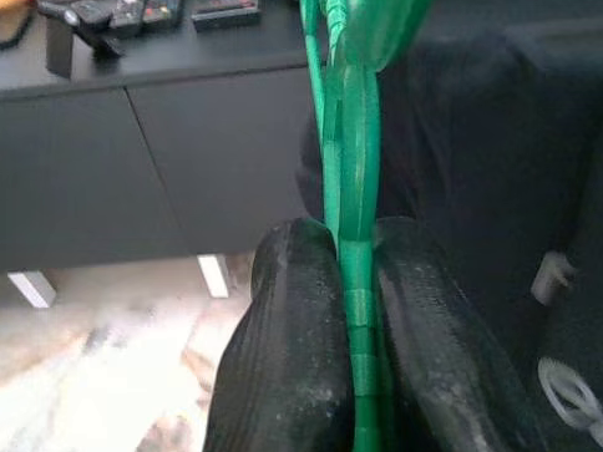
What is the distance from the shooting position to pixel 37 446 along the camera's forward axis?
0.905 metres

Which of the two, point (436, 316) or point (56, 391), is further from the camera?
point (56, 391)

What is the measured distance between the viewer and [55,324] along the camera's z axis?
1096mm

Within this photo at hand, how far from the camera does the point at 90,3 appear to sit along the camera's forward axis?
2.688 feet

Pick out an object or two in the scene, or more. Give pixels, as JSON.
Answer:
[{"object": "green plastic hanger", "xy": [350, 169]}]

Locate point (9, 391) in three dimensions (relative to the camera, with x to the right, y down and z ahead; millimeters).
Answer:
(-563, 319, 990)

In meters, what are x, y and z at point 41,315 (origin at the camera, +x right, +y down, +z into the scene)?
(-0.568, 0.195, 1.118)

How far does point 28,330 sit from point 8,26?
0.625 m

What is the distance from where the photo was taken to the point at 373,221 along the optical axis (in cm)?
8.0

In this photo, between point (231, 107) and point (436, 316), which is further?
point (231, 107)

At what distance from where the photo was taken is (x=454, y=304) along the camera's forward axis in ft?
0.214

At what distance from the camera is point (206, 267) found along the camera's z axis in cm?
101.0

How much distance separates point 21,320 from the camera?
3.657 ft

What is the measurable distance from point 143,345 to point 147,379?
0.255ft

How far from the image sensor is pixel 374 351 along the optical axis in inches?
2.77

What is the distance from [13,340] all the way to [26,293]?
4.12 inches

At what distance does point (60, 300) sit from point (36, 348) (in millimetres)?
120
